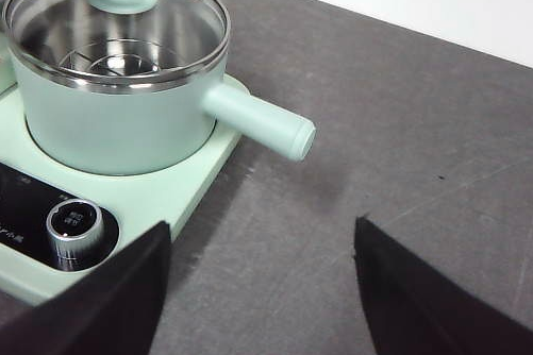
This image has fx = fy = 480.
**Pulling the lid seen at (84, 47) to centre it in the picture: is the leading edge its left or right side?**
right

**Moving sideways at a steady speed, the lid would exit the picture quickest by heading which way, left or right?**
left

